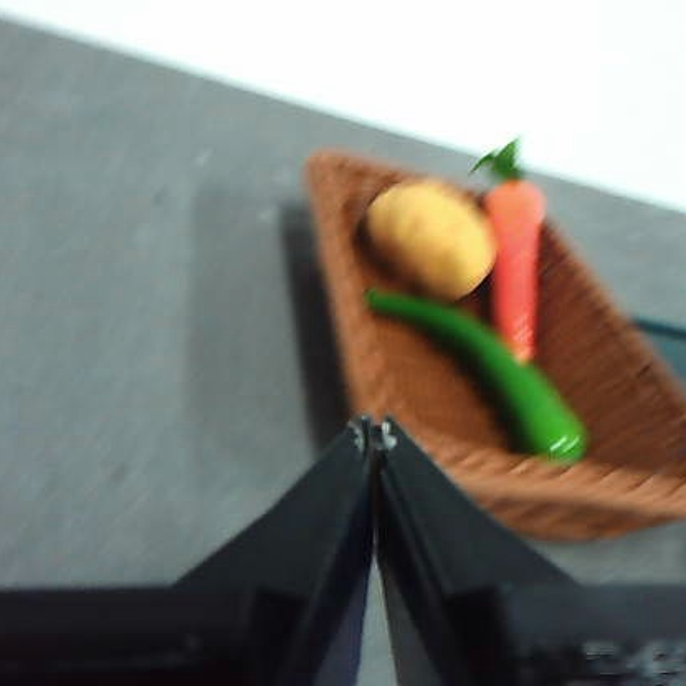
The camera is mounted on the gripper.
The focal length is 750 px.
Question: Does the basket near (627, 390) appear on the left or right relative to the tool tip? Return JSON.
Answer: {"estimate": "right"}

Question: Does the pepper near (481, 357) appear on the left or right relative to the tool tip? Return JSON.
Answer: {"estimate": "right"}

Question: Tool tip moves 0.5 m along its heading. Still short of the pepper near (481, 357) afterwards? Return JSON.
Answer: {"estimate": false}

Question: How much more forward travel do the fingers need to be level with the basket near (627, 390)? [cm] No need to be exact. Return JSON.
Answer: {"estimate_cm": 27}

